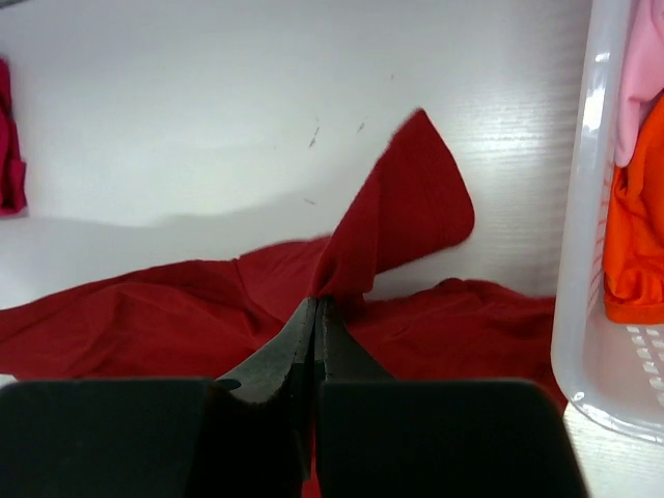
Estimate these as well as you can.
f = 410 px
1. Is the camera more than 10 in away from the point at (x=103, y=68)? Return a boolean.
True
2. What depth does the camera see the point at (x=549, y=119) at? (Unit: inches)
It's about 11 in away.
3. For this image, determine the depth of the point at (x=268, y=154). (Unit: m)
Roughly 0.37 m.
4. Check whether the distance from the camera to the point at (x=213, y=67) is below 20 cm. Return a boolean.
False
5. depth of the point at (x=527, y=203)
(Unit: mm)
291 mm, roughly.
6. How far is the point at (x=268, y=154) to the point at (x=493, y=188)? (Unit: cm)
19 cm or so.
